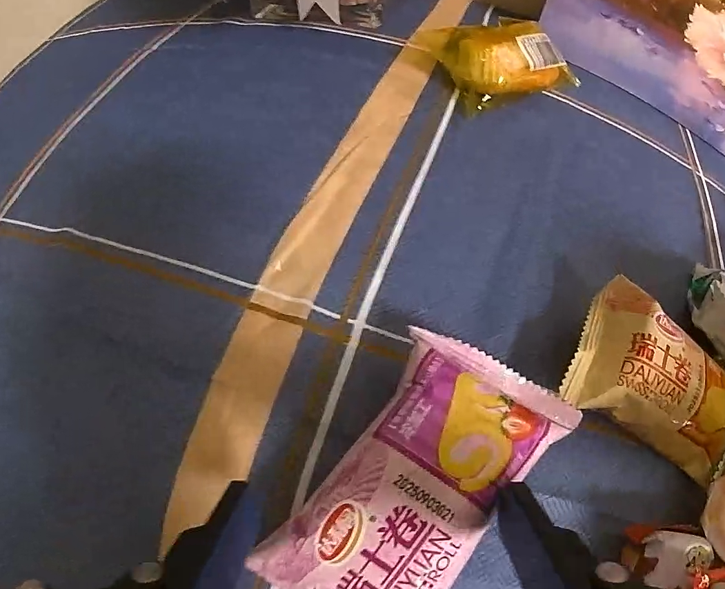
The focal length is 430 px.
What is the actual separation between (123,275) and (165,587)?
145 mm

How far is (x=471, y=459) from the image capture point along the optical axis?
10.7 centimetres

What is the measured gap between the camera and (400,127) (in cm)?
22.1

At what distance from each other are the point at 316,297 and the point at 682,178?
0.28 metres

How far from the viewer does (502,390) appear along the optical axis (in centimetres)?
12.4

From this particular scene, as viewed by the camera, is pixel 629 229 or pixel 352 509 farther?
pixel 629 229

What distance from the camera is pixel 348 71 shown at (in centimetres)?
24.7

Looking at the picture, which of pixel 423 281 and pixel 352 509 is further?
pixel 423 281

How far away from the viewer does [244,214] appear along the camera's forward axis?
186 millimetres

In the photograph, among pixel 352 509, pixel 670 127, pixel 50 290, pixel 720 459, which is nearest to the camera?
pixel 352 509

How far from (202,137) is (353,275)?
0.402ft

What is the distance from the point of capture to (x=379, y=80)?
24.4cm

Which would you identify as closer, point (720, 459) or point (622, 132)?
point (720, 459)

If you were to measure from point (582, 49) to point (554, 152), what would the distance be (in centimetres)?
15.3

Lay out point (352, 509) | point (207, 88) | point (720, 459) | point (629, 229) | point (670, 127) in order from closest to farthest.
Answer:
1. point (352, 509)
2. point (720, 459)
3. point (629, 229)
4. point (207, 88)
5. point (670, 127)

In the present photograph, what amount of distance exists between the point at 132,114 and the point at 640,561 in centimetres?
35.0

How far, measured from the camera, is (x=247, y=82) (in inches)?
9.37

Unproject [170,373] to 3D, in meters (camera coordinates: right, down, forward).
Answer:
(-0.074, 0.028, 0.149)

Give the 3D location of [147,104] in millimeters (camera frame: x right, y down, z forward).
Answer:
(-135, -129, 229)

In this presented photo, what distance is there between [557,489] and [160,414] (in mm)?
155

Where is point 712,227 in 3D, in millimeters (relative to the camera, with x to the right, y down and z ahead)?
(242, -62, 220)

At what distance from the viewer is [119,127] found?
0.22m

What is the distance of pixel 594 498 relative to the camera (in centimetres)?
13.5
